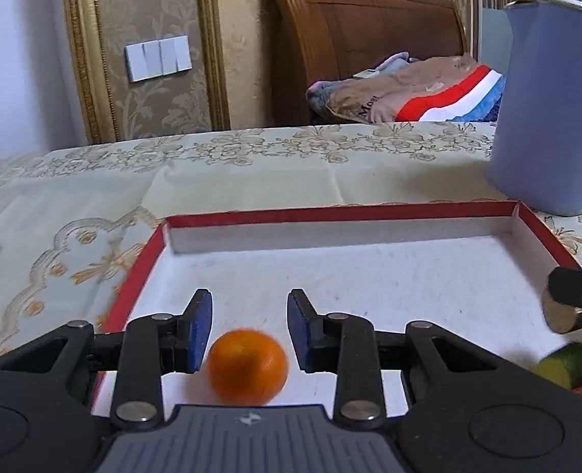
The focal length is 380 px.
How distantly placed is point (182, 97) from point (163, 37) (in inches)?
6.58

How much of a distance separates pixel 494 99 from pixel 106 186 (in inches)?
62.74

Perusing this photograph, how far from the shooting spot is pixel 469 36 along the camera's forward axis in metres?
2.54

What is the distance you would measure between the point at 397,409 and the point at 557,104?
0.34 m

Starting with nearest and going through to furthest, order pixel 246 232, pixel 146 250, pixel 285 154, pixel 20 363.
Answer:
1. pixel 20 363
2. pixel 146 250
3. pixel 246 232
4. pixel 285 154

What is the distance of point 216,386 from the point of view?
0.612 feet

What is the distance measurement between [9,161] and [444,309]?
67.3 centimetres

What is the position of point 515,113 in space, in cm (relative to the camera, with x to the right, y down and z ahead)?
(25.4, -12.9, 35.8)

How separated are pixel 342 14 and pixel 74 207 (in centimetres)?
120.1

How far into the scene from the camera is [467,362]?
3.26 inches

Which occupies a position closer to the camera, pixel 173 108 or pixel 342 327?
pixel 342 327

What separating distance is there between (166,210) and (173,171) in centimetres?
9.7

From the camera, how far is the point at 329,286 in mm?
276

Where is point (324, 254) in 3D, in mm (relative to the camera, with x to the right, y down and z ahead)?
(27, 14, 306)

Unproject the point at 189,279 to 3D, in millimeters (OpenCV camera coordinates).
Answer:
(-76, 33, 282)

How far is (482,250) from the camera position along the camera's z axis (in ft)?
0.99

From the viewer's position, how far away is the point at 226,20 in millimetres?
958

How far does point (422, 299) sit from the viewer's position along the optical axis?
0.852ft

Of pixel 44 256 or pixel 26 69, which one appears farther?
pixel 26 69

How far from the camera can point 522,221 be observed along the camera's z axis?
11.84 inches

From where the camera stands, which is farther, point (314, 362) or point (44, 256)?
point (44, 256)

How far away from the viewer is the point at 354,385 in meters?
0.07

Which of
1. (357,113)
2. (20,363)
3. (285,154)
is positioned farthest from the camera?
(357,113)
